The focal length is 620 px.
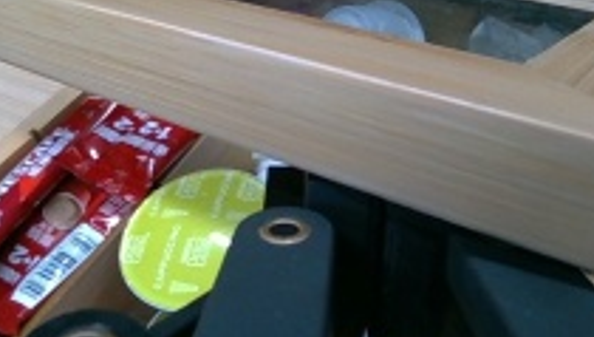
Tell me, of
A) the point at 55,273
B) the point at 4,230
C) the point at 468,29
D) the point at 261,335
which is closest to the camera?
the point at 261,335

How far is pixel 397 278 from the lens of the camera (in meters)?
0.080

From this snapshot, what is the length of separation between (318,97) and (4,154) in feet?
0.690

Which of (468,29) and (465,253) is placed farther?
(468,29)

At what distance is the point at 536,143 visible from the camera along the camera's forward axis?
6.2 cm

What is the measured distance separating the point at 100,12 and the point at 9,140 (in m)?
0.191

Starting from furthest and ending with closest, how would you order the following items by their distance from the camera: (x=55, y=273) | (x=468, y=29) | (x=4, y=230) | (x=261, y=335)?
(x=468, y=29)
(x=4, y=230)
(x=55, y=273)
(x=261, y=335)

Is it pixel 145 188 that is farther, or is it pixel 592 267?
pixel 145 188

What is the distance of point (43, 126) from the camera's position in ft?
0.834

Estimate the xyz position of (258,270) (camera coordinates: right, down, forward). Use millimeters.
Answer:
(-4, 11, 67)

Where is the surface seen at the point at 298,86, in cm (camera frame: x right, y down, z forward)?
(0.0, -1.0, 7.3)

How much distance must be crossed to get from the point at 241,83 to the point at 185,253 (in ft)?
0.401

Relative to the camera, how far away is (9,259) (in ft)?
0.789

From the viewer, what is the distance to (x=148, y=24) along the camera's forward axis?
0.080 meters

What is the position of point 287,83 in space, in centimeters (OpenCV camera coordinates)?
(-0.1, -1.0, 7.3)

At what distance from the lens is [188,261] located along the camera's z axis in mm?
188

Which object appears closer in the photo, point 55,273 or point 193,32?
point 193,32

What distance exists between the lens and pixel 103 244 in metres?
0.211

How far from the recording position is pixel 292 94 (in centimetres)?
7.3

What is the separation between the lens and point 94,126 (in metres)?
0.244

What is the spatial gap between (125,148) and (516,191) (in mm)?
182

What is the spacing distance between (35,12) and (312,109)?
4.7 centimetres

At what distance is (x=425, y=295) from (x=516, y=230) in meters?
0.018
